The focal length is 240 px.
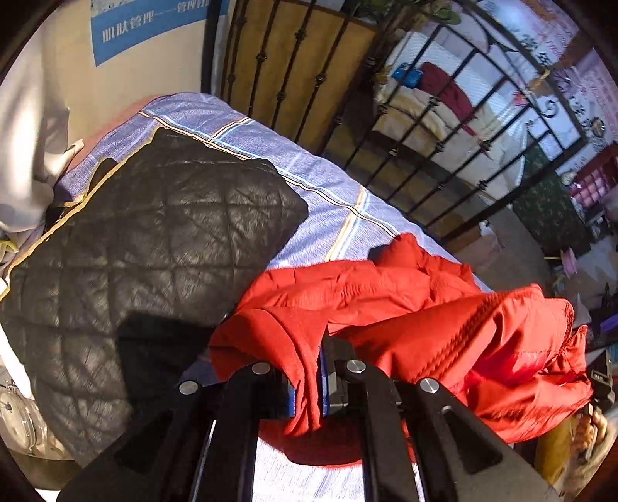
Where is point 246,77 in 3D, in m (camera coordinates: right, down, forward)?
(-0.237, -0.711, 0.705)

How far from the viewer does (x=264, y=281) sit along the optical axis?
0.937 ft

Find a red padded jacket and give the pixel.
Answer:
(444, 321)

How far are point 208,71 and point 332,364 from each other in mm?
1139

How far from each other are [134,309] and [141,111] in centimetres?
57.4

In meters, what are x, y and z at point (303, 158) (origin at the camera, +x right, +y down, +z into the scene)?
(-0.008, -0.227, 0.501)

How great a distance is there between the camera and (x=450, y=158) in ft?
3.60

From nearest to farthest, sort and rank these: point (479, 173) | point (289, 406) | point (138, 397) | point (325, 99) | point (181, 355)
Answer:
point (289, 406), point (138, 397), point (181, 355), point (325, 99), point (479, 173)

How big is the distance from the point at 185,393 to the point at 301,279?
0.790 feet

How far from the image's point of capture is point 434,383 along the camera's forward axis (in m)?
0.06

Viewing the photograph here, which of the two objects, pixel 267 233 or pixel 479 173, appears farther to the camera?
pixel 479 173

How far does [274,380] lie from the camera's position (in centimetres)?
7.3

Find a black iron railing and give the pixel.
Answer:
(434,101)

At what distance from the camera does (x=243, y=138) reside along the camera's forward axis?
480 millimetres

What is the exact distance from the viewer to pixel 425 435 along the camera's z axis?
47 millimetres

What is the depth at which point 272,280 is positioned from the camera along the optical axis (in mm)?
291

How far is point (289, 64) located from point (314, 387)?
2.917 feet

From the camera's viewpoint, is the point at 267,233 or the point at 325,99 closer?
the point at 267,233

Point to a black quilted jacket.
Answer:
[147, 263]

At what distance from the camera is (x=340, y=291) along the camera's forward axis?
0.959 ft

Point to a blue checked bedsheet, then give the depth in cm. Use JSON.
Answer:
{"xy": [332, 201], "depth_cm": 46.3}
